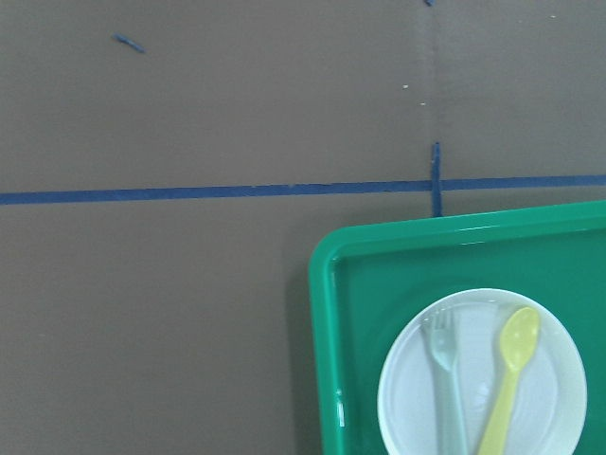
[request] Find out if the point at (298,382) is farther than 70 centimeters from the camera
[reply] No.
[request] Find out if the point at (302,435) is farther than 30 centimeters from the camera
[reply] Yes.
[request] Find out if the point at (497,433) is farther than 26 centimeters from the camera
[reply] Yes.
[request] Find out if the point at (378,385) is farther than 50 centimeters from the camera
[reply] No.
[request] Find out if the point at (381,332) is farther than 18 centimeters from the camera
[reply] Yes.
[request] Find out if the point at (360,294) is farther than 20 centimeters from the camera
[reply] Yes.
